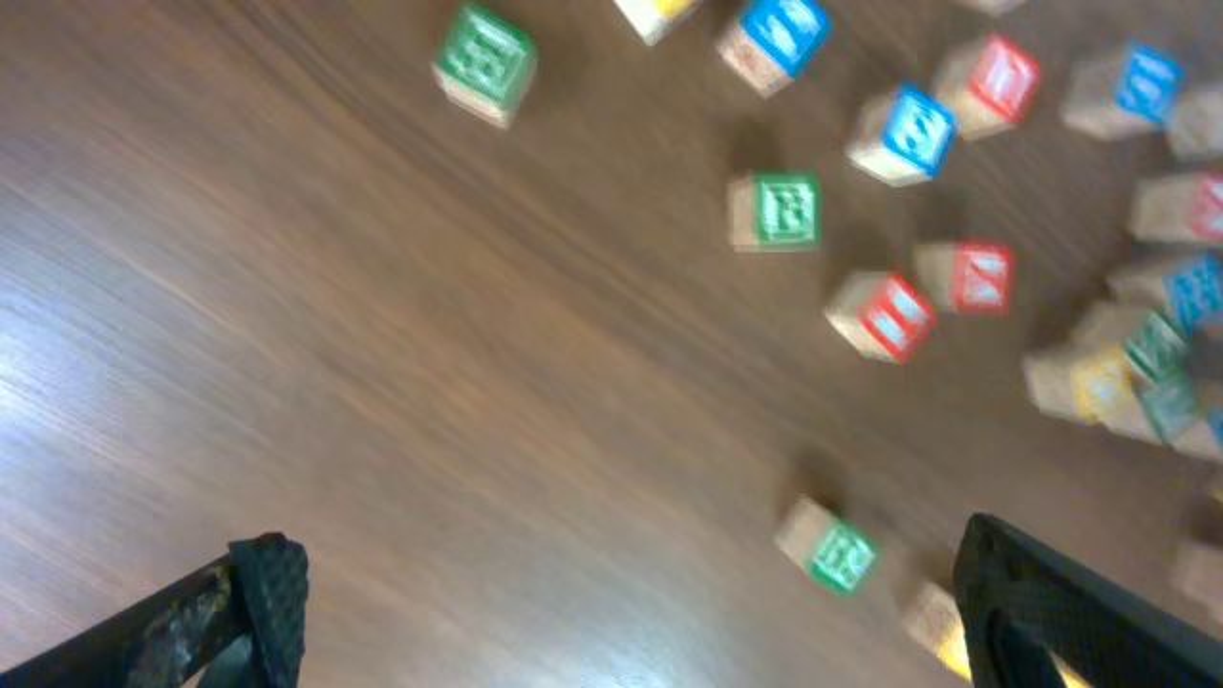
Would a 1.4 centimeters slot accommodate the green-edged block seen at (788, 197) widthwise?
No
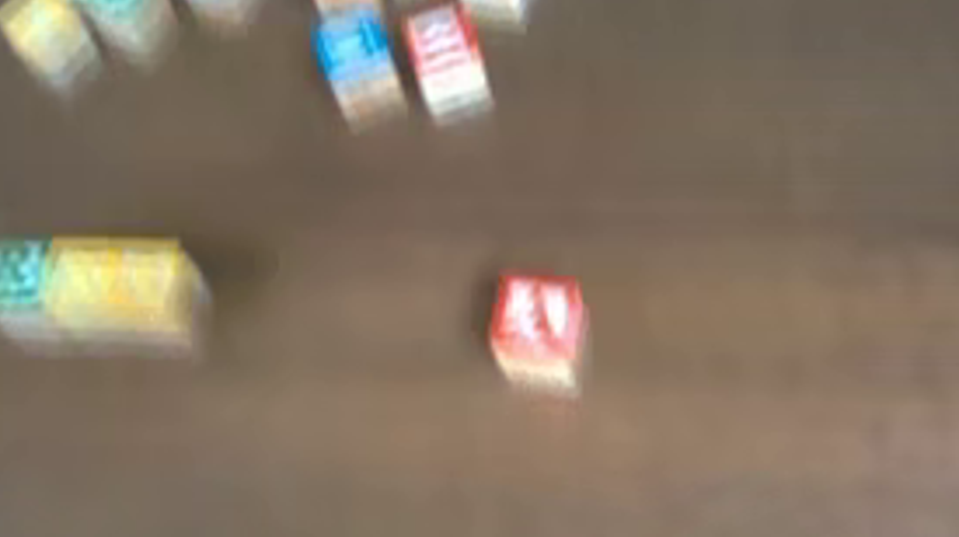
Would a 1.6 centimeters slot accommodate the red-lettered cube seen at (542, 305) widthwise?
No
